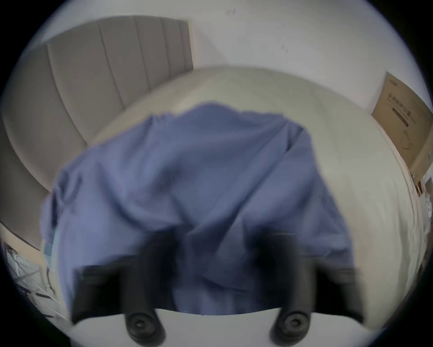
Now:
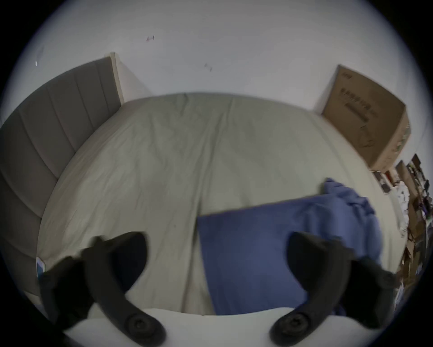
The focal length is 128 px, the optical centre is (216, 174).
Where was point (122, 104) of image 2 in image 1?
[193, 68]
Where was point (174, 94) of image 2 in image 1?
[252, 67]
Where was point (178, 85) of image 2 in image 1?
[256, 60]
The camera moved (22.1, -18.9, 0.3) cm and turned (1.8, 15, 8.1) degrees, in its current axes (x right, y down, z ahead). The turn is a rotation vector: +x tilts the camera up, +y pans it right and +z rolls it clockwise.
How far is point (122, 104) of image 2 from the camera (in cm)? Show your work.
Match in image 1: (193, 68)
Lens distortion: too large to triangulate
Estimated depth ≈ 62.5 cm
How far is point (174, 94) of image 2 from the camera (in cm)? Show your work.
Match in image 1: (252, 67)
Lens distortion: too large to triangulate
Estimated depth ≈ 65.6 cm
